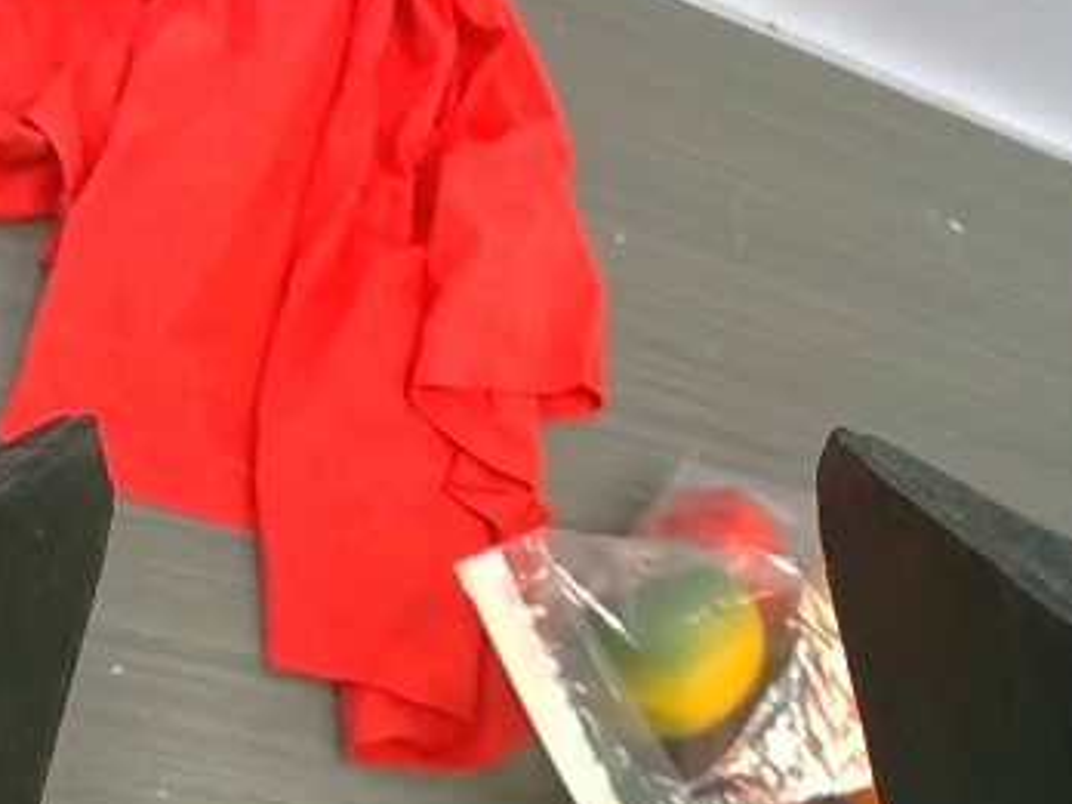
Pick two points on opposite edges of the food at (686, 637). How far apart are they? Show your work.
Real size: about 5.2 cm
Endpoints: (657, 577), (725, 715)
Size in the image = sqrt((725 - 657)^2 + (715 - 577)^2) = 154 px
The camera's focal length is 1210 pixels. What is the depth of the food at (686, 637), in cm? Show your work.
Depth = focal length * real size / size in the image = 1210 * 5.2 / 154 = 40.9 cm
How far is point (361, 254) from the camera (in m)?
0.534
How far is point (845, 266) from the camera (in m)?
0.698
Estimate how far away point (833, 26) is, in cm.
82.8
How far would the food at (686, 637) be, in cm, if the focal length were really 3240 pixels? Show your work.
Depth = focal length * real size / size in the image = 3240 * 5.2 / 154 = 109.4 cm
